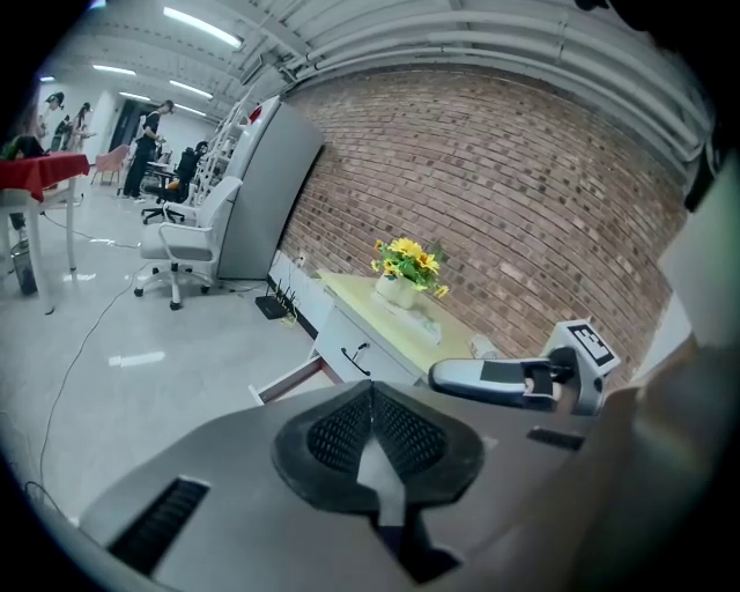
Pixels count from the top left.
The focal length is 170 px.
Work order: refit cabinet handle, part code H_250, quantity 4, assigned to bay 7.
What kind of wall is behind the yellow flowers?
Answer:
A brick wall
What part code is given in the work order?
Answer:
The part code in the work order is H_250.
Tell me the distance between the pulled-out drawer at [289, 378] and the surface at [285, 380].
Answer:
1.8 cm
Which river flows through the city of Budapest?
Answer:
The Danube flows through Budapest.
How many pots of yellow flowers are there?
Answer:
One
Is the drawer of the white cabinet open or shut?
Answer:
Open
